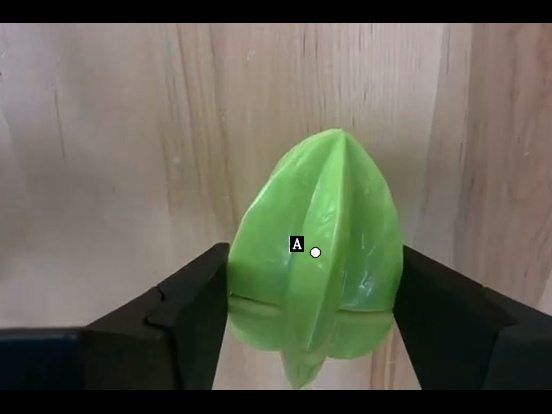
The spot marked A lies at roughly eight centimetres from the camera.
